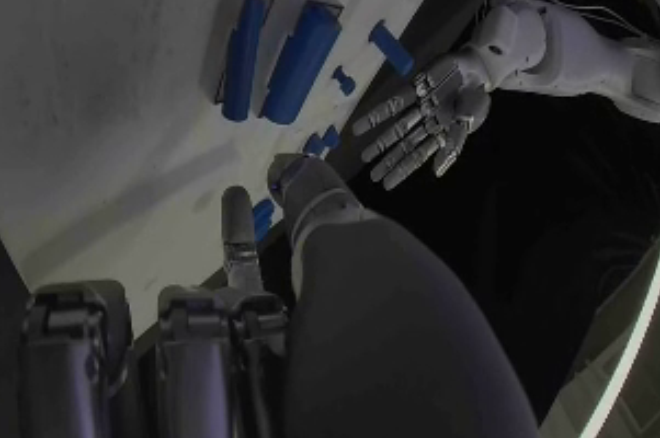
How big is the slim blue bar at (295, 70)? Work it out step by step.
True size ≈ 6.4 cm
Opposite edges: (272, 118), (327, 9)
Size in the image = sqrt((327 - 272)^2 + (118 - 9)^2) = 122 px
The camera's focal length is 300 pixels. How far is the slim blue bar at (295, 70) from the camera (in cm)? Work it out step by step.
Depth = focal length * true size / size in the image = 300 * 6.4 / 122 = 15.7 cm
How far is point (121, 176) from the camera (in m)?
0.141
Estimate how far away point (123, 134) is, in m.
0.125
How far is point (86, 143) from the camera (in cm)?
10.9
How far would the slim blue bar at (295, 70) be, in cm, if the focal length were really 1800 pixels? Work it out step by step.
Depth = focal length * true size / size in the image = 1800 * 6.4 / 122 = 94.4 cm
